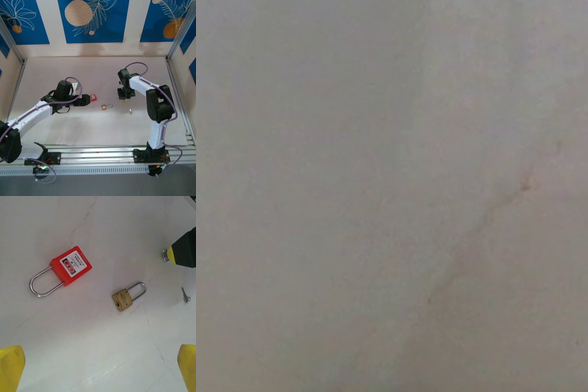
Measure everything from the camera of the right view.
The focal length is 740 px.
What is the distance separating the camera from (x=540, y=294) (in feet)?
0.333

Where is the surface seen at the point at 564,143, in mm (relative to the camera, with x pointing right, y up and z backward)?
(21, 6, -98)

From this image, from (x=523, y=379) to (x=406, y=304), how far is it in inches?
0.80

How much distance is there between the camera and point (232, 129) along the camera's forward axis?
0.303 feet

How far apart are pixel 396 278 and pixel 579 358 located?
0.093ft

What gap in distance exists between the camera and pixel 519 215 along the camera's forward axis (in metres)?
0.099

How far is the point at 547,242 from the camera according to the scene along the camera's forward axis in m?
0.100

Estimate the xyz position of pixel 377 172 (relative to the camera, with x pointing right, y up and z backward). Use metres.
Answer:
(-0.002, 0.003, -0.096)

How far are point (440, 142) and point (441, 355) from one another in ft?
0.095

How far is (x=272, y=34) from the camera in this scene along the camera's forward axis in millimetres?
91

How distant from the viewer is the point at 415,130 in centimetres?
9.5

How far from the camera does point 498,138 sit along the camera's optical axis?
3.80 inches

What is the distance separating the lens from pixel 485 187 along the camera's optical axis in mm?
98

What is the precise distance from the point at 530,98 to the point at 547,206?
0.014 m

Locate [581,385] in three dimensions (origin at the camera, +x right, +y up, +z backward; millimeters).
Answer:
(26, -27, -105)

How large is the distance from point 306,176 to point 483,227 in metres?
0.024

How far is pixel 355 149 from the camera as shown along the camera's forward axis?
0.095 m
